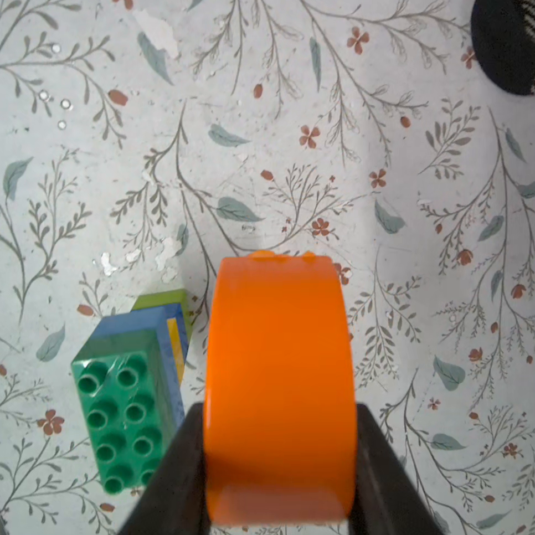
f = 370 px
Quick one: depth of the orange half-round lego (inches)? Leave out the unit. 2.9
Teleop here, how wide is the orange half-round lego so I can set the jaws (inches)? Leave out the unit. 1.2
